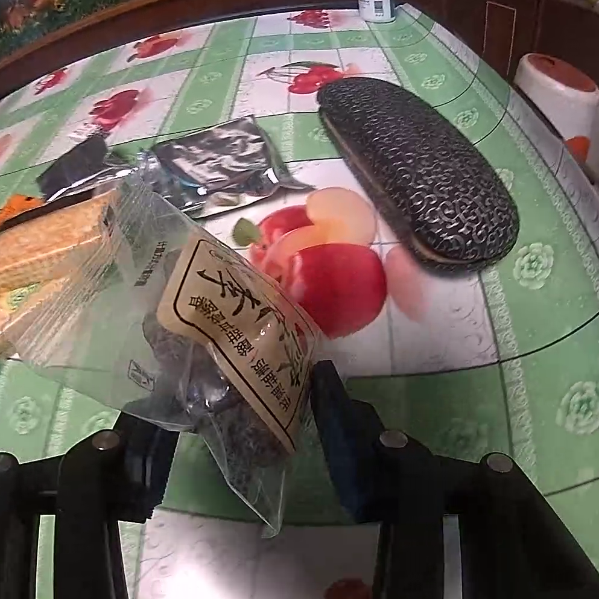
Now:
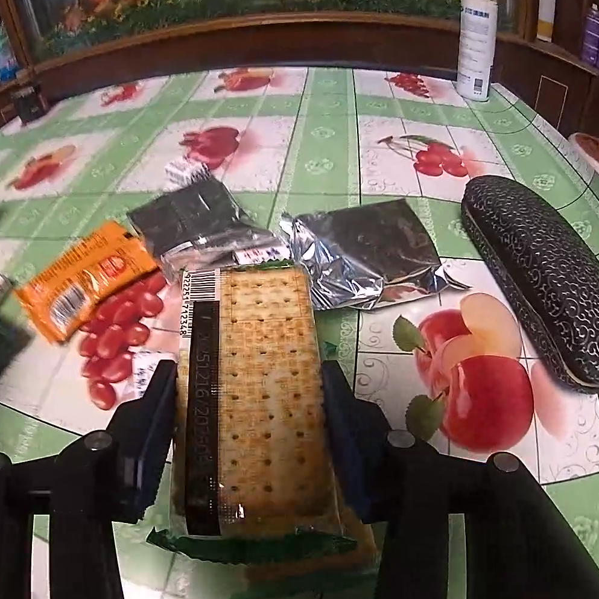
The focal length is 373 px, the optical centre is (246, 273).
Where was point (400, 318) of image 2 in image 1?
[240, 220]
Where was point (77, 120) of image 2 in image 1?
[15, 111]
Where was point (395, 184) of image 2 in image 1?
[264, 108]
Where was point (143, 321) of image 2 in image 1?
hidden
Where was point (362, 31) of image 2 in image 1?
out of view
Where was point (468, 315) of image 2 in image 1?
[313, 208]
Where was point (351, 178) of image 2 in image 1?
[224, 111]
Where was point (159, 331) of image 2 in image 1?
hidden
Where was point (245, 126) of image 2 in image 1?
[145, 86]
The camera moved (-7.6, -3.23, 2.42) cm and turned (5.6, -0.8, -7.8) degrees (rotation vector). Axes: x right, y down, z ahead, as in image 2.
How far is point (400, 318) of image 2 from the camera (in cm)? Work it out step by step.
Match in image 1: (240, 220)
Lens distortion: too large to triangulate
Depth ≈ 17.8 cm
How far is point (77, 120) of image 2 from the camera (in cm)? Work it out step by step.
Match in image 1: (15, 111)
Lens distortion: too large to triangulate
Depth ≈ 45.7 cm
